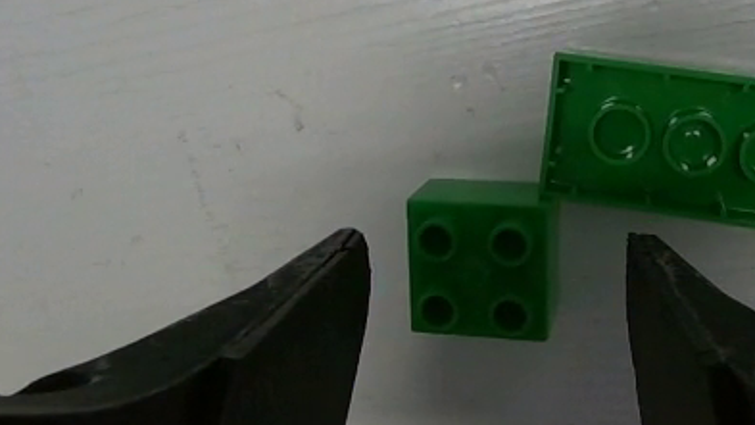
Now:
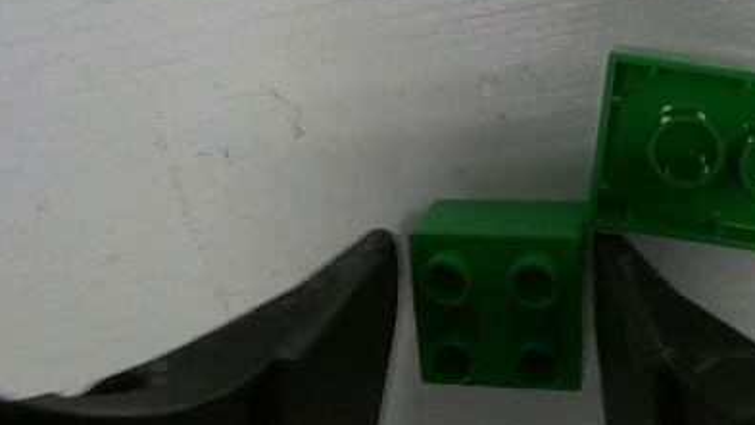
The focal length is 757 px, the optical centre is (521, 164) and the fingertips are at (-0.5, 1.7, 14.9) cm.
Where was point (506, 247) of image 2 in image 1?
[487, 213]
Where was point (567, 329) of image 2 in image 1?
[535, 284]
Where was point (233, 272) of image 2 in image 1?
[242, 249]
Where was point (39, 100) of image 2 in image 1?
[77, 102]
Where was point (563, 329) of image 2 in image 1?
[532, 284]
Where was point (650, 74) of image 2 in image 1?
[587, 69]
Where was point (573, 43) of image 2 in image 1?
[528, 48]
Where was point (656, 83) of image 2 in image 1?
[592, 78]
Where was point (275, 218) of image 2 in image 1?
[279, 200]
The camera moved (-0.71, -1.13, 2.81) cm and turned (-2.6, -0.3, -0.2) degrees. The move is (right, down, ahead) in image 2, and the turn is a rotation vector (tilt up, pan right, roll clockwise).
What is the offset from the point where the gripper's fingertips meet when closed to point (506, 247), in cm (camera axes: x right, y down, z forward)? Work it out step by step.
In image 1: (487, 213)
Lens distortion: small
Corrected for the turn = (487, 213) rotated by (2.6, 0.3, 0.2) degrees = (491, 178)
Shift in y = 178 - 247 = -69 px
Pixels from centre = 178 - 164 = 14 px
Depth = (focal length * move down - pixels from centre * move ahead) / shift = (757 * (-1.13) - 14 * 2.81) / (-69) = (-855.41 - 39.34) / (-69) = -894.75 / (-69) = 13.0 cm
Right of the camera = (x - centre x) * depth / focal length = (506 - 521) * 13.0 / 757 = -0.3 cm
Down from the camera = (y - centre y) * depth / focal length = (247 - 164) * 13.0 / 757 = 1.4 cm
Offset = (right, down, depth) - fingertips = (-0.3, 1.4, 13.0) - (-0.5, 1.7, 14.9) = (0.2, -0.3, -1.9) cm
Is that point where the fingertips would close? maybe
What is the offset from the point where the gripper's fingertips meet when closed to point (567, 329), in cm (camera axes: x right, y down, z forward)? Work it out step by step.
In image 1: (535, 284)
Lens distortion: small
Corrected for the turn = (535, 284) rotated by (2.6, 0.3, 0.2) degrees = (539, 249)
Shift in y = 249 - 329 = -80 px
Pixels from centre = 249 - 164 = 85 px
Depth = (focal length * move down - pixels from centre * move ahead) / shift = (757 * (-1.13) - 85 * 2.81) / (-80) = (-855.41 - 238.85) / (-80) = -1094.26 / (-80) = 13.7 cm
Right of the camera = (x - centre x) * depth / focal length = (567 - 521) * 13.7 / 757 = 0.8 cm
Down from the camera = (y - centre y) * depth / focal length = (329 - 164) * 13.7 / 757 = 3.0 cm
Offset = (right, down, depth) - fingertips = (0.8, 3.0, 13.7) - (-0.5, 1.7, 14.9) = (1.3, 1.3, -1.2) cm
Is that point where the fingertips would close? yes
